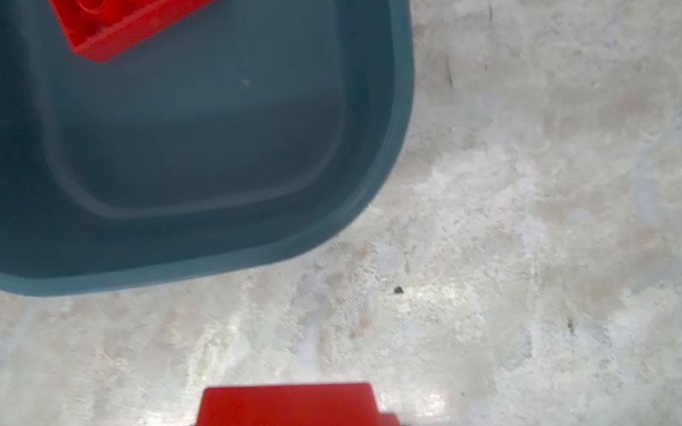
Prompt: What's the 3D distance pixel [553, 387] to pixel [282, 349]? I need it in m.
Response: 0.127

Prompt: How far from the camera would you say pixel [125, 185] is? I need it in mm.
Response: 175

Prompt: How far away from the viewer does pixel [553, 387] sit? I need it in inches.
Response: 7.8

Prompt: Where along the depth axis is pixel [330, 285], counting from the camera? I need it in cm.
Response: 18.9

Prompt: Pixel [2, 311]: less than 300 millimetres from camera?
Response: yes

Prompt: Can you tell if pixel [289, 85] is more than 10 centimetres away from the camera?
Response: yes

